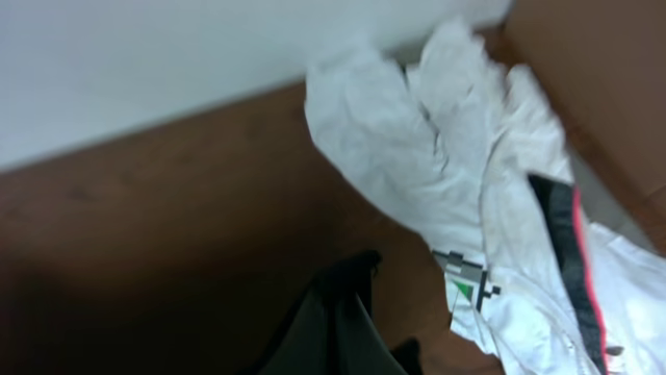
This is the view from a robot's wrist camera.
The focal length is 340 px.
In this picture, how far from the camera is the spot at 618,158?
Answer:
about 52.6 cm
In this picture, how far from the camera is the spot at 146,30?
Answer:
about 49.0 cm
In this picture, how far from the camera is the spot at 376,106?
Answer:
about 57.5 cm
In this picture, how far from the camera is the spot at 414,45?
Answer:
about 65.6 cm
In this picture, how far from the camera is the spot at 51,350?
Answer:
about 48.3 cm
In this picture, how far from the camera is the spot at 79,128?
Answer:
about 60.3 cm
